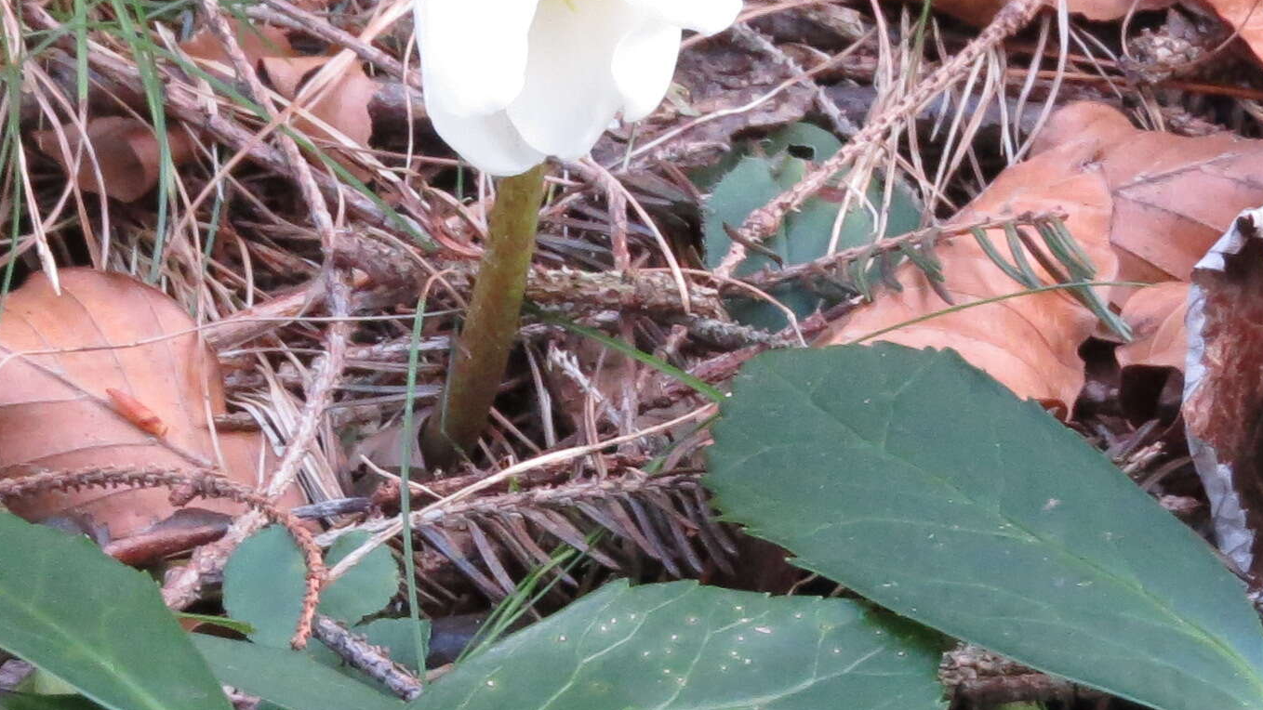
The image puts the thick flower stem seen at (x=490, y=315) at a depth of 14.3 in.
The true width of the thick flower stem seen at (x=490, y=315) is 0.3 in.
